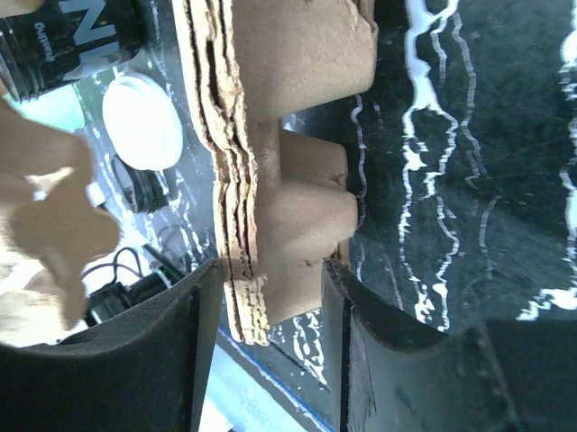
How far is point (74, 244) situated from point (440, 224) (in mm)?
153

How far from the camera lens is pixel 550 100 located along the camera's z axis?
0.125 meters

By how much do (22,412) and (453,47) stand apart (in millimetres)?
156

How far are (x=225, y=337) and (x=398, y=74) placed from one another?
1.521ft

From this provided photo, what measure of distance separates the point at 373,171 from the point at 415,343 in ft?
0.445

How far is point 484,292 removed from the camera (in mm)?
178

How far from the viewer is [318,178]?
176 mm

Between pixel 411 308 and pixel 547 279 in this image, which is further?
pixel 411 308

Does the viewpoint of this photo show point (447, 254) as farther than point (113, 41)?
No

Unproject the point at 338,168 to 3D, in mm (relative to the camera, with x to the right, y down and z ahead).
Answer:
(24, -23, 191)

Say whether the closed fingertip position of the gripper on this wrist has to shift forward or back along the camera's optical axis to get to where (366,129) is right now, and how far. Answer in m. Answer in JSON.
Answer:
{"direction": "forward", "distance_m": 0.039}

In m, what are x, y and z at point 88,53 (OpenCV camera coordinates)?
(-0.148, -0.120, 0.288)

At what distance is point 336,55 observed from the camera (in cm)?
13.4

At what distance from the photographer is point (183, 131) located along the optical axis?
346 mm

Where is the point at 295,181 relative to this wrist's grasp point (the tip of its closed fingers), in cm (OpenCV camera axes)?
(1.0, -3.3, 0.9)

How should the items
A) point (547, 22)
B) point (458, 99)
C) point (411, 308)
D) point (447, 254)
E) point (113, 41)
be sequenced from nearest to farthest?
point (547, 22), point (458, 99), point (447, 254), point (411, 308), point (113, 41)

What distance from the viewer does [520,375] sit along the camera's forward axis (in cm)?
3.1

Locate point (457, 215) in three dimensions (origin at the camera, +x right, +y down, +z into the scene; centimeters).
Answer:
(7.4, 0.0, 17.1)

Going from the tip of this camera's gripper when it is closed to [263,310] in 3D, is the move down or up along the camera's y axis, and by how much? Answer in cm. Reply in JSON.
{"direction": "down", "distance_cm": 2.0}

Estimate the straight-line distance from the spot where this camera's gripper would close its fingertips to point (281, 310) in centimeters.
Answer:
3.1

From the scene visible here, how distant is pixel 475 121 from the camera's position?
0.146 metres

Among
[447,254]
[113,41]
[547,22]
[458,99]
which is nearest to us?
[547,22]

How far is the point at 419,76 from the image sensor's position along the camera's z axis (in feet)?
0.509

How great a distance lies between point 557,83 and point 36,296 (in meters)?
0.184

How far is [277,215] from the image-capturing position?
0.496 feet

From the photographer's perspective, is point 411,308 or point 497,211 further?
point 411,308

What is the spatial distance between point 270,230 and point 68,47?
0.229 meters
